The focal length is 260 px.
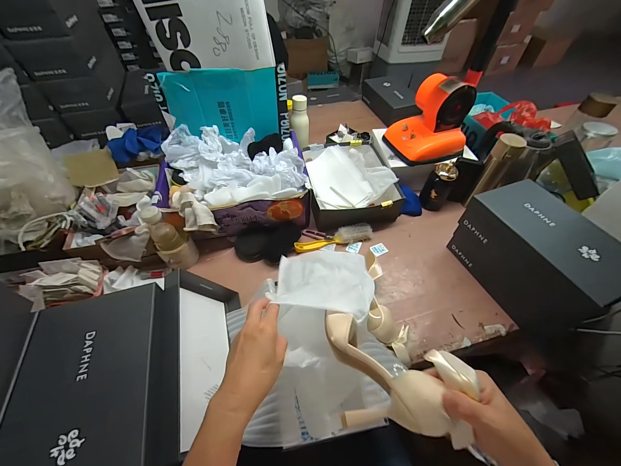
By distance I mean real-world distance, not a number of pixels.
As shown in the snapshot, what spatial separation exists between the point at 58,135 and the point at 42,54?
233 millimetres

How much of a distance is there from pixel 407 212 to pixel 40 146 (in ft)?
3.432

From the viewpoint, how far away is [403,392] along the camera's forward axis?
29.5 cm

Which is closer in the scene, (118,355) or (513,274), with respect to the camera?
(118,355)

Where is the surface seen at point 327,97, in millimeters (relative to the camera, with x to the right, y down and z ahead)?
(88, -710, 1376)

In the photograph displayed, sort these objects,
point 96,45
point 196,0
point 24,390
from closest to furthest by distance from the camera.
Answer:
point 24,390 < point 196,0 < point 96,45

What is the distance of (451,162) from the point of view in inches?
29.75

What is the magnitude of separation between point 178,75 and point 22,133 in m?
0.392

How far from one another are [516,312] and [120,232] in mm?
939

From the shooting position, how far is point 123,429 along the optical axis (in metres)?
0.341

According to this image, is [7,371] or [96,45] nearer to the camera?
[7,371]

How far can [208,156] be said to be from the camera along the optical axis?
73.1 cm

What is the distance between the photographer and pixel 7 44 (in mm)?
723

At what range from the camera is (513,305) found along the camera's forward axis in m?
0.615

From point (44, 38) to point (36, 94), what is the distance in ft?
0.535

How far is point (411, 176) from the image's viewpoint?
34.05 inches

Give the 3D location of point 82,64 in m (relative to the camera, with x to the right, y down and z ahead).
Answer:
(-0.686, -0.507, 0.789)

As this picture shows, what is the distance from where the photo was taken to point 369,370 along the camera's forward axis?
12.88 inches

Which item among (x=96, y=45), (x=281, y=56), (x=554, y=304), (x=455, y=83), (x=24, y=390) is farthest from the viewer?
(x=281, y=56)

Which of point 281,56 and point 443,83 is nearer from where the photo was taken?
point 443,83

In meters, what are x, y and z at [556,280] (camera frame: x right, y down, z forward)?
(0.475, 0.092, 0.505)

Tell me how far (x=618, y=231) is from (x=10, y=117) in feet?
5.049

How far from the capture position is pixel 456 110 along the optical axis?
76.6 centimetres
